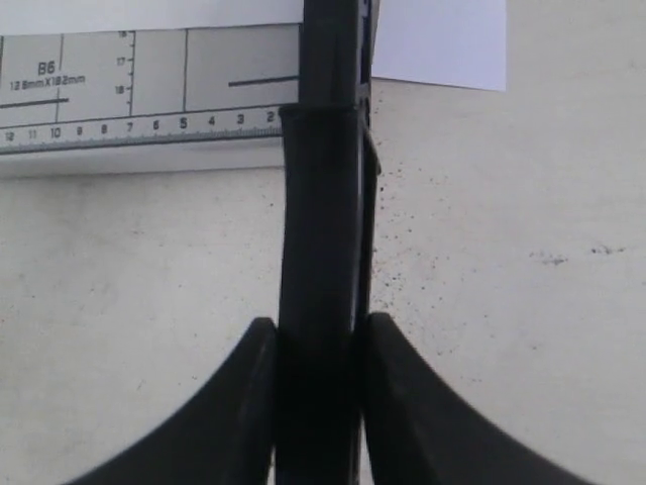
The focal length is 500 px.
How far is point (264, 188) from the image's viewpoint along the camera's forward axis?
0.19 metres

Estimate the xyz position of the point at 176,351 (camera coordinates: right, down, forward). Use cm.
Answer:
(-5.7, 5.1, 19.7)

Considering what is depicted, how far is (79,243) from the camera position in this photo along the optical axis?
213 mm

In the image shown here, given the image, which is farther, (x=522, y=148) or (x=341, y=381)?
(x=522, y=148)

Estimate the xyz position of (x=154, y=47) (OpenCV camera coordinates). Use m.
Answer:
(-0.055, -0.057, 0.165)

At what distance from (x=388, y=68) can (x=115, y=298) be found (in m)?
0.14

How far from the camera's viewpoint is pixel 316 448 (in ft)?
0.35

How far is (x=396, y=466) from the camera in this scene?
8.3 centimetres

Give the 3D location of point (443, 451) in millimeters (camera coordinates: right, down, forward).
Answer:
(16, 31, 67)

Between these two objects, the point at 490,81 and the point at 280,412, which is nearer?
the point at 280,412

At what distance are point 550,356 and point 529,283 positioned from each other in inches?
0.93

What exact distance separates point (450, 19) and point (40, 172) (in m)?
0.17

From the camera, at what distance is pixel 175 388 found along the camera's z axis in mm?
195

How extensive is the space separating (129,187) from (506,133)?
14.8cm

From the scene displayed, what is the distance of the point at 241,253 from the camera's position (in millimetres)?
192

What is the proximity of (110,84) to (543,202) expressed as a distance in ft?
0.49

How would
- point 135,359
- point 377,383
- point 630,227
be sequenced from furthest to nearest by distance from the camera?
point 135,359 > point 630,227 > point 377,383

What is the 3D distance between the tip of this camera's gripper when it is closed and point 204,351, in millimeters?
88

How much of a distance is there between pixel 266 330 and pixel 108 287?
12.6cm

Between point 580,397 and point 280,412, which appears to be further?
point 580,397

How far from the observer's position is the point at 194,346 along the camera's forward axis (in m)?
0.20

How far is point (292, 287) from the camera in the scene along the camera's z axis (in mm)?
109

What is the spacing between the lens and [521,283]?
6.46 inches

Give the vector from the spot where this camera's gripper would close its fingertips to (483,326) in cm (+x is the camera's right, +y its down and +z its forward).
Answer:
(5.5, 0.3, 4.6)

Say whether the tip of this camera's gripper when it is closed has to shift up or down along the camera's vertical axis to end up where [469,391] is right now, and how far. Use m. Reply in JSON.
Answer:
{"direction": "down", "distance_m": 0.025}

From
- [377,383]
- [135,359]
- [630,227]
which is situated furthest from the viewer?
[135,359]

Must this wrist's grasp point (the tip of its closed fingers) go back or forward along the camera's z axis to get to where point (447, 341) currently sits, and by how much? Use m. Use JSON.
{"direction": "forward", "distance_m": 0.049}
